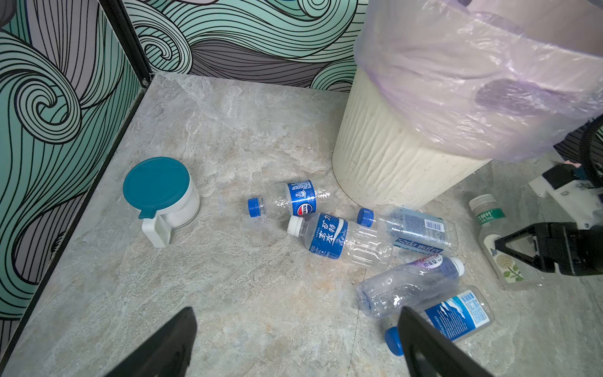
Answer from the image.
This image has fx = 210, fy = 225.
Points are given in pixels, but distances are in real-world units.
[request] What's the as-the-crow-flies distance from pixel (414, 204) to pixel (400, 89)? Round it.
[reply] about 21 centimetres
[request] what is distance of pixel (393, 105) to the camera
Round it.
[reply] about 24 centimetres
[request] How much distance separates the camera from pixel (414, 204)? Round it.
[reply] about 37 centimetres
